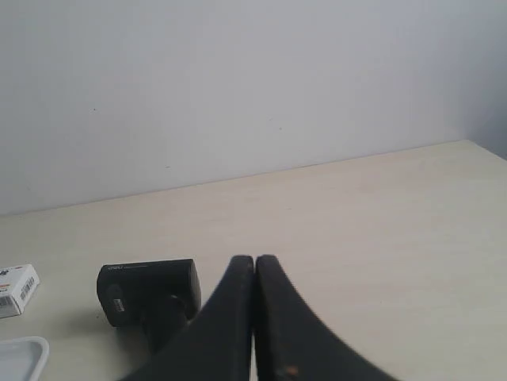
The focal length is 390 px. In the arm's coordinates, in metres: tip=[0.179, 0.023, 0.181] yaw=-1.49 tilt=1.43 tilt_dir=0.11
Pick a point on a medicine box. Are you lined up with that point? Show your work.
Medicine box: at (17, 290)
Spot straight below the gripper: below the picture
Offset right in the picture: about -0.302 m
Offset up in the picture: about 0.243 m
Picture right, in the arm's axes = (cos(yaw), sin(yaw)) = (cos(-1.49), sin(-1.49)) = (0.081, -0.997)
Picture up, in the arm's axes = (-sin(yaw), cos(yaw)) = (0.997, 0.081)
Move = offset right * picture right + offset up * picture up = -0.302 * (0.081, -0.997) + 0.243 * (0.997, 0.081) = (0.218, 0.321) m
New position = tip + move = (0.179, 0.023) + (0.218, 0.321) = (0.397, 0.344) m
Length of the move = sqrt(0.218^2 + 0.321^2) = 0.388 m
Lined up (within 0.02 m)? 0.388 >= 0.02, so no
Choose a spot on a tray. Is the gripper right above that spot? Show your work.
Tray: at (20, 353)
Spot straight below the gripper: below the picture
Offset right in the picture: about -0.272 m
Offset up in the picture: about 0.173 m
Picture right, in the arm's axes = (cos(yaw), sin(yaw)) = (cos(-1.49), sin(-1.49)) = (0.081, -0.997)
Picture up, in the arm's axes = (-sin(yaw), cos(yaw)) = (0.997, 0.081)
Move = offset right * picture right + offset up * picture up = -0.272 * (0.081, -0.997) + 0.173 * (0.997, 0.081) = (0.150, 0.285) m
New position = tip + move = (0.179, 0.023) + (0.150, 0.285) = (0.329, 0.308) m
Length of the move = sqrt(0.150^2 + 0.285^2) = 0.322 m
Lined up (within 0.02 m)? 0.322 >= 0.02, so no
